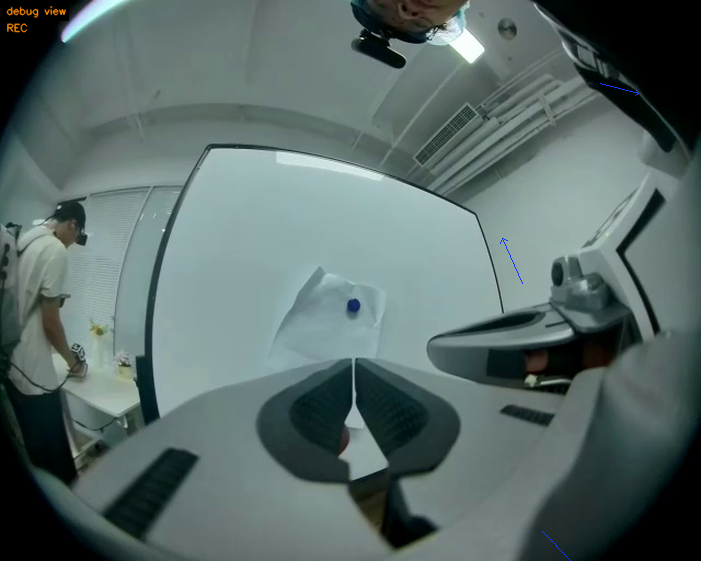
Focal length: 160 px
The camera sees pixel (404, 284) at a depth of 42.1 cm.
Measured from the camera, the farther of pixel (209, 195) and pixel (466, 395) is pixel (209, 195).
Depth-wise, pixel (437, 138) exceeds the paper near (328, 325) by 118.5 cm.
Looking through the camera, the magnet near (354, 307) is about 34.8 cm away.
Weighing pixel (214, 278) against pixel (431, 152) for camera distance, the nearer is pixel (214, 278).
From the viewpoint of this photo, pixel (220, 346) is 23.9 cm away.
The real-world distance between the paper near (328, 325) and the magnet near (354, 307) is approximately 6.8 cm.
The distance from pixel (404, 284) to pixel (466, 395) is 38.3 cm.
